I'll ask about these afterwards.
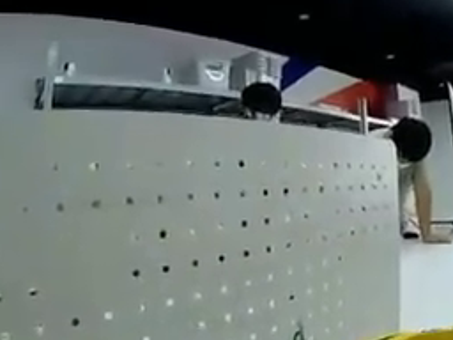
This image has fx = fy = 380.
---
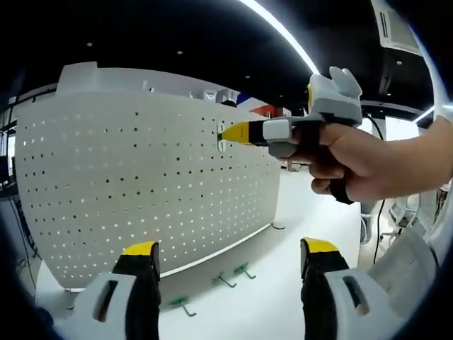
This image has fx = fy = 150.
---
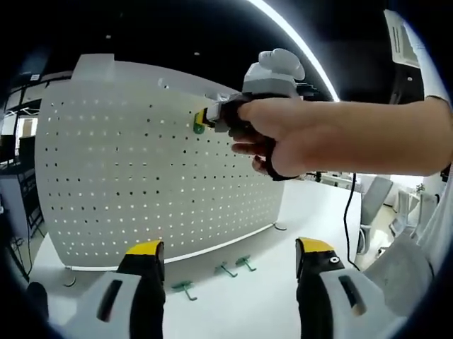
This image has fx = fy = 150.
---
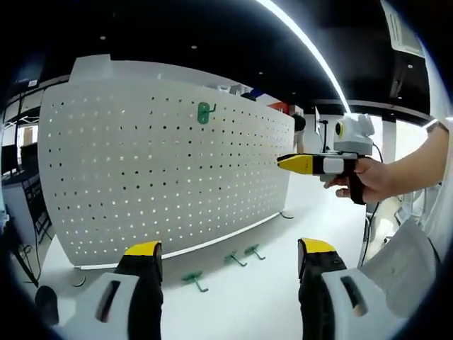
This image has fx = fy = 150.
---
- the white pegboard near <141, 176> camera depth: 9.1 inches
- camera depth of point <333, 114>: 160.6 inches
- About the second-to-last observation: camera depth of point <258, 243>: 16.6 inches
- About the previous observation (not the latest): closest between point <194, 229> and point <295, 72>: point <295, 72>
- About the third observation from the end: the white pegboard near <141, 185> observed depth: 8.6 inches
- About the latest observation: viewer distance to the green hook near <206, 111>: 11.1 inches
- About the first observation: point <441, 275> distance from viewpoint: 41.8 inches
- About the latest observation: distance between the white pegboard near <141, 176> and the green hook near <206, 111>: 7.0 inches
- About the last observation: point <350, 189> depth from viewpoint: 8.5 inches
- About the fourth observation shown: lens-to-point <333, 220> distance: 18.6 inches
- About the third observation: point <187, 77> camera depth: 97.4 inches
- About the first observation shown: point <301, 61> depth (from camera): 153.0 inches
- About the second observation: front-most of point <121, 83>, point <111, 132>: point <111, 132>
